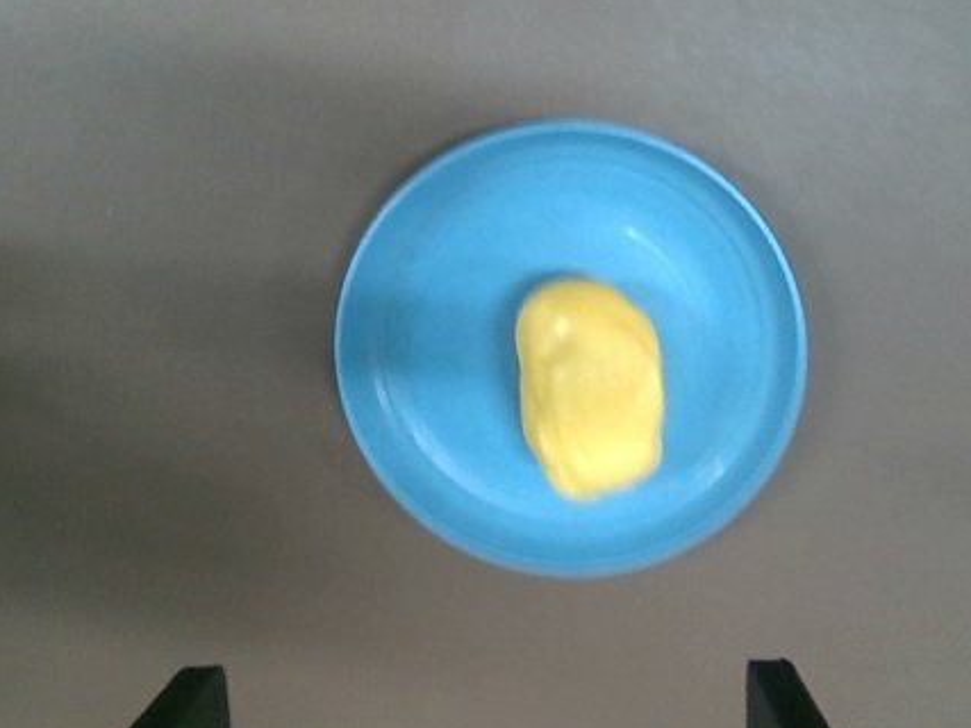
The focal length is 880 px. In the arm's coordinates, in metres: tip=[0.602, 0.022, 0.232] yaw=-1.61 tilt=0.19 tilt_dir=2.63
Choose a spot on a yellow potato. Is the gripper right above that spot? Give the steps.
Yellow potato: at (590, 349)
Going straight down, the gripper lands at: (555, 377)
Error right in the image: about 0.014 m
Error up in the image: about 0.011 m
Image right, in the arm's axes = (cos(yaw), sin(yaw)) = (cos(-1.61), sin(-1.61)) = (-0.039, -0.999)
Image up, in the arm's axes = (-sin(yaw), cos(yaw)) = (0.999, -0.039)
Move = error right * image right + error up * image up = 0.014 * (-0.039, -0.999) + 0.011 * (0.999, -0.039) = (0.010, -0.014) m
Goal = tip + move = (0.602, 0.022) + (0.010, -0.014) = (0.612, 0.008) m
Length of the move = sqrt(0.010^2 + (-0.014)^2) = 0.017 m
Lined up (within 0.02 m)? 0.017 < 0.02, so yes
